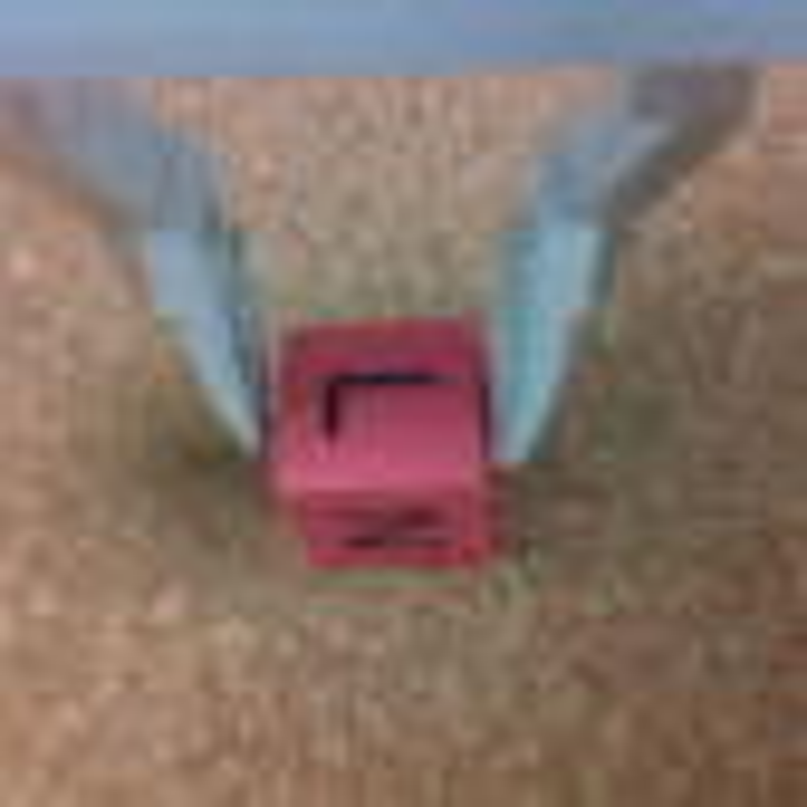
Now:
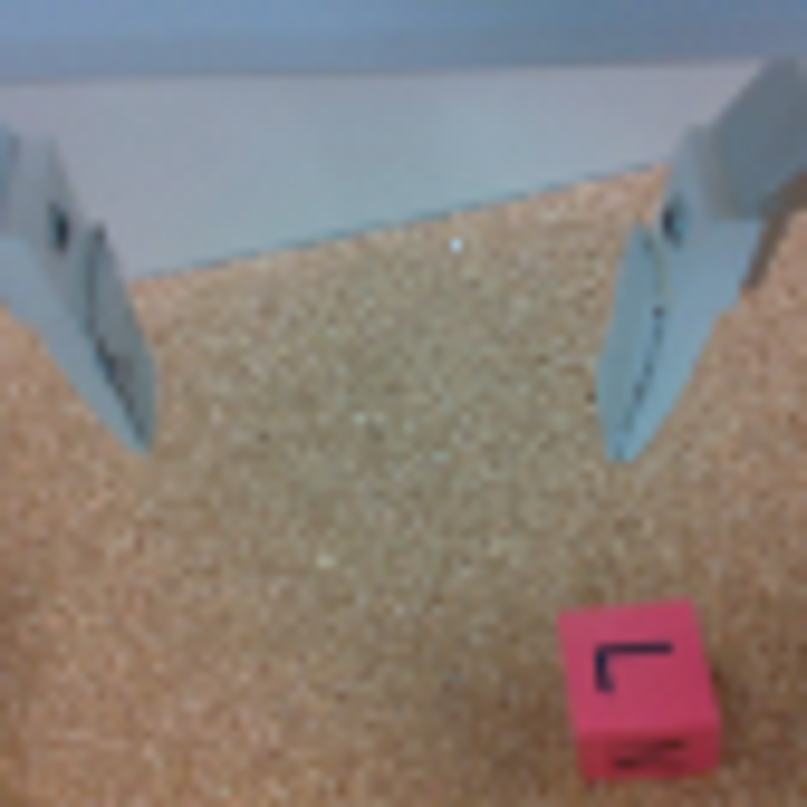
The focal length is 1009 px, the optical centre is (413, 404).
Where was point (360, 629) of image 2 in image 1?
[52, 357]
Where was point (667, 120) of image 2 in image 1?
out of view
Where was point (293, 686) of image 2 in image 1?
out of view
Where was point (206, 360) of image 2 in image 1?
out of view
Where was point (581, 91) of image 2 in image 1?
out of view
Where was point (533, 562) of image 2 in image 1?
[302, 284]
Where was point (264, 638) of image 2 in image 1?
out of view
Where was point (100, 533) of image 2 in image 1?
out of view
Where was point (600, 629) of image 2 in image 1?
[339, 351]
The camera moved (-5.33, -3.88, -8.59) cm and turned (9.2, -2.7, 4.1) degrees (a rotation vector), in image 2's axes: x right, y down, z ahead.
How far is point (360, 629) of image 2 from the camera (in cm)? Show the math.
Match in image 1: (52, 357)
Lens distortion: small
Without the rotation = (52, 357) rotated by (-9.2, 2.7, -4.1) degrees = (106, 543)
Disparity in x = 106 - 360 = -254 px
Pixels from centre = 106 - 413 = -307 px
Depth = (focal length * move right - pixels from centre * move ahead) / disparity = (1009 * (-5.33) - (-307) * (-8.59)) / (-254) = (-5377.97 - 2637.13) / (-254) = -8015.1 / (-254) = 31.6 cm
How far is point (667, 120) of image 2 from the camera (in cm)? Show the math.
Match in image 1: out of view, so can't triangulate
Estimated depth ≈ 42.6 cm
